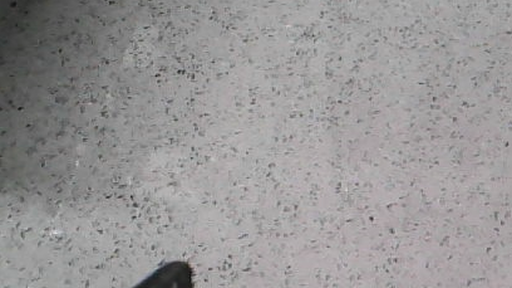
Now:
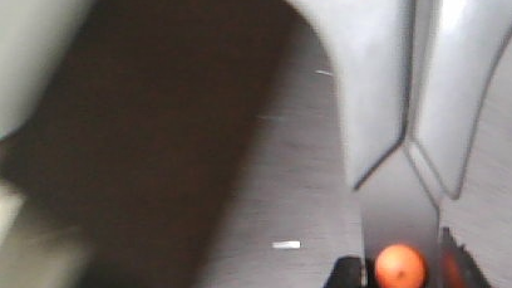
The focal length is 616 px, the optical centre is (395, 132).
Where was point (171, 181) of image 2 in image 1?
out of view
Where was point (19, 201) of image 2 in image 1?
out of view
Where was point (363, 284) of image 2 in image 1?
on the gripper
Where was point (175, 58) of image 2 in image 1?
out of view
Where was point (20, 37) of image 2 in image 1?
out of view
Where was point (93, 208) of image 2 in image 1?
out of view
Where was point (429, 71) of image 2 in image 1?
out of view
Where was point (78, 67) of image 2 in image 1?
out of view
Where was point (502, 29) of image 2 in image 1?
out of view
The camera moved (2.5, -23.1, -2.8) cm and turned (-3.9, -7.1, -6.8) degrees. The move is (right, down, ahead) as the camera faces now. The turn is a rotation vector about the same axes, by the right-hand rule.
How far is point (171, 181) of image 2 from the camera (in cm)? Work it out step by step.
Same point in image 1: out of view, so can't triangulate
Depth ~ 28.8 cm
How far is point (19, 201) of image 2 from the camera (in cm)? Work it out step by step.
Same point in image 1: out of view, so can't triangulate
Depth ~ 19.3 cm
